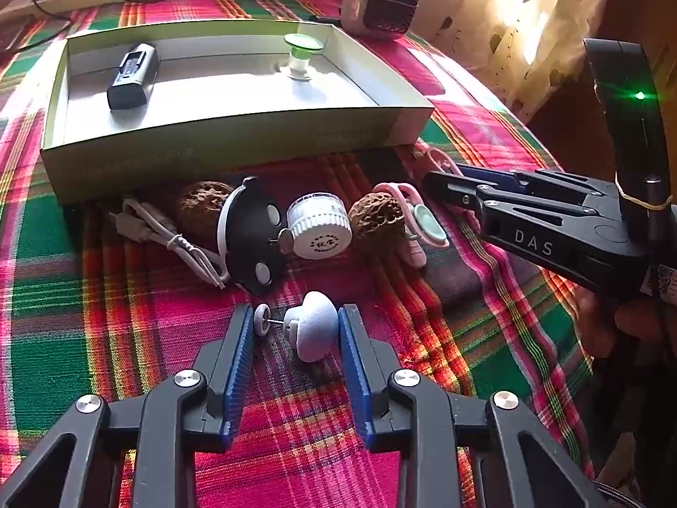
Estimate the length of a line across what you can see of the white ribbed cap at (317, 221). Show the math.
Physical size ≈ 3.1 cm
Edges: (311, 193), (325, 259)
Apparent size = sqrt((325 - 311)^2 + (259 - 193)^2) = 67 px
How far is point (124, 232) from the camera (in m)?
0.135
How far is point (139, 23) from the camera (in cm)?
28.8
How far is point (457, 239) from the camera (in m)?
0.190
